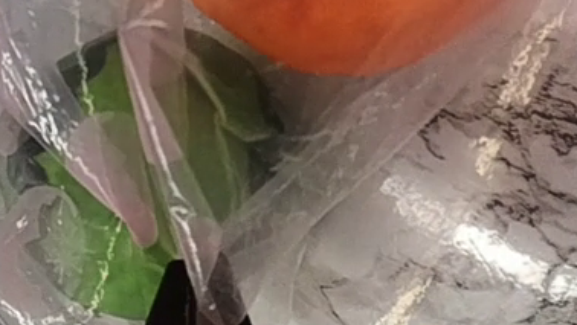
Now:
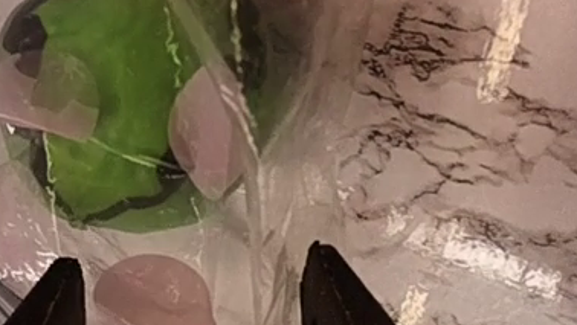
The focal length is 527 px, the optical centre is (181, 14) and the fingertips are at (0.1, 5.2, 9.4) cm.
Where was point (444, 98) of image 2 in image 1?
out of view
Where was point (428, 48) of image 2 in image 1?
[574, 120]
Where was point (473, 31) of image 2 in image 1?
out of view
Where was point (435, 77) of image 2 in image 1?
[576, 153]
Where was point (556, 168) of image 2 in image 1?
out of view
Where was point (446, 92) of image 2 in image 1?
out of view
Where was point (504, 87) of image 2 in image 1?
out of view
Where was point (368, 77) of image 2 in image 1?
[501, 140]
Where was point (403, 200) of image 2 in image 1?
[511, 276]
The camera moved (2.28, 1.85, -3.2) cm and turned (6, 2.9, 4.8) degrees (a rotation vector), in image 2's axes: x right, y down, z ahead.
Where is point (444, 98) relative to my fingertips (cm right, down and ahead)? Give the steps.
In image 1: out of view, so can't triangulate
Depth ≈ 12.9 cm
Right of the camera ≈ 7.1 cm
Down from the camera ≈ 2.3 cm
Offset = (right, down, depth) − fingertips = (7.1, 2.3, 12.9) − (0.1, 5.2, 9.4) = (7.0, -2.9, 3.5) cm
Between the fingers? no
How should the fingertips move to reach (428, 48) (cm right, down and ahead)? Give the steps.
In image 1: (574, 120)
Lens distortion: too large to triangulate
Depth ≈ 13.2 cm
Right of the camera ≈ 6.7 cm
Down from the camera ≈ 0.9 cm
Offset = (right, down, depth) − fingertips = (6.7, 0.9, 13.2) − (0.1, 5.2, 9.4) = (6.6, -4.3, 3.8) cm
Between the fingers? no
